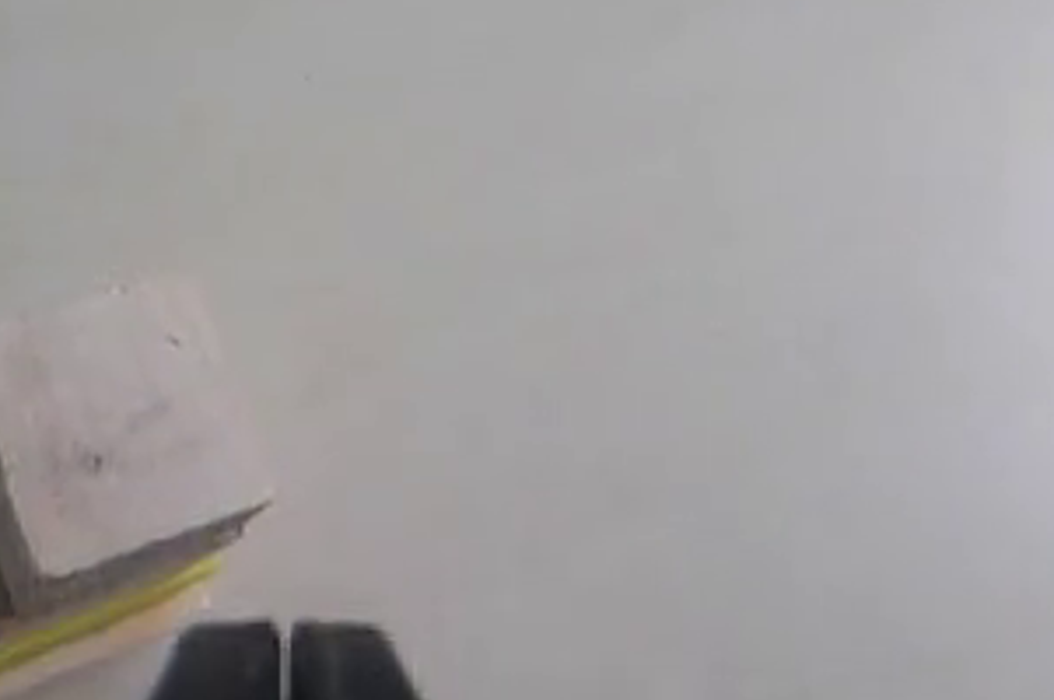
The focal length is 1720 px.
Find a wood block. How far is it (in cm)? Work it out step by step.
Pixel: (99, 425)
Endpoints: (58, 312), (149, 566)
Size in the image = sqrt((149 - 58)^2 + (566 - 312)^2) = 270 px
Actual size ≈ 4.1 cm
Distance = focal length * actual size / size in the image = 1720 * 4.1 / 270 = 26.1 cm
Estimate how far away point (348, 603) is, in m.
0.492
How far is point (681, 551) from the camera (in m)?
0.519
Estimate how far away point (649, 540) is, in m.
0.518
